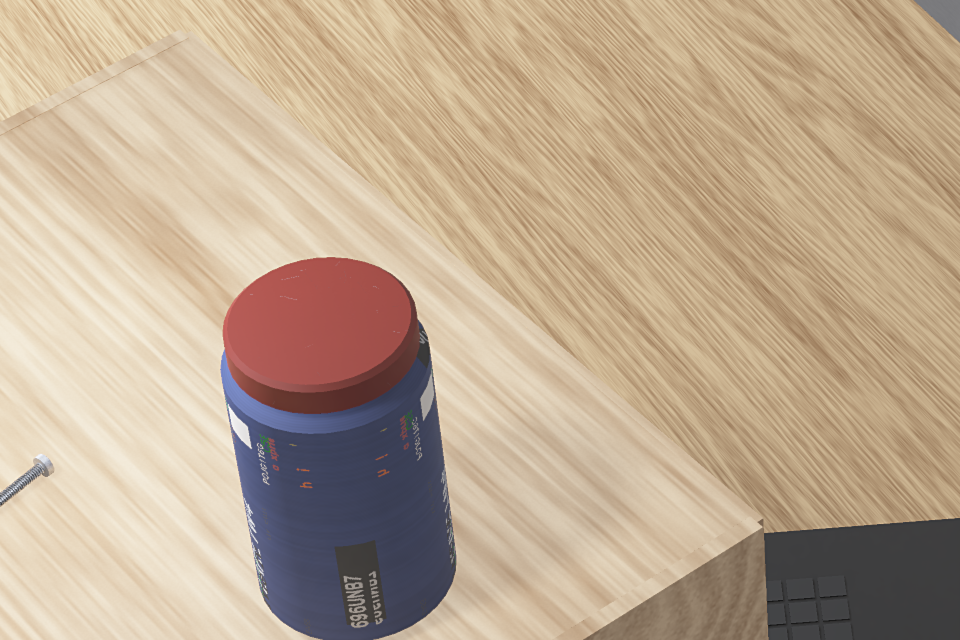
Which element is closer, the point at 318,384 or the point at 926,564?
the point at 318,384

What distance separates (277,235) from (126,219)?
2.73 inches

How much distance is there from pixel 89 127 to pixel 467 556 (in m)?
0.327

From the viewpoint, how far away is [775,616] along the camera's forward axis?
217.7cm

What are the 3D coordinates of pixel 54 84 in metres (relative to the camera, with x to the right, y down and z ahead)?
(-0.306, -0.169, 2.620)

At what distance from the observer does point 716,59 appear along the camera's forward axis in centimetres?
257.9

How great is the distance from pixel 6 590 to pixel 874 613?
0.844 m

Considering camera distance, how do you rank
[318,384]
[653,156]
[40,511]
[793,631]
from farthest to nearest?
[653,156] > [793,631] > [40,511] > [318,384]

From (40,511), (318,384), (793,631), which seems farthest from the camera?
(793,631)

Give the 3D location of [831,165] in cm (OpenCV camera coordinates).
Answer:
(24.0, -10.5, 248.7)

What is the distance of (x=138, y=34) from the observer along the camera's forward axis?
265.4 centimetres

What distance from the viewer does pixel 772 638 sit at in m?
2.165

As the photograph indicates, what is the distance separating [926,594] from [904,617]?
2.3cm

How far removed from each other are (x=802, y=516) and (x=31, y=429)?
83.8cm

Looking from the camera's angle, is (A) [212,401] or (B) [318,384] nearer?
(B) [318,384]

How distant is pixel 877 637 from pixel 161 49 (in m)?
0.684

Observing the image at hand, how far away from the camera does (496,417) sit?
149.5 centimetres

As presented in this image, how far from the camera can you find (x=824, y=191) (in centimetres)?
246.9

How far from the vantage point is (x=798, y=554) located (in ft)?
7.262

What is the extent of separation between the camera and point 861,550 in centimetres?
221.2

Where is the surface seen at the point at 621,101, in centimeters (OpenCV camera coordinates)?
(9.9, -15.3, 255.4)

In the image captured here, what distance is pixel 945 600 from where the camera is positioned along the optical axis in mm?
2177

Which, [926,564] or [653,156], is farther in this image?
[653,156]
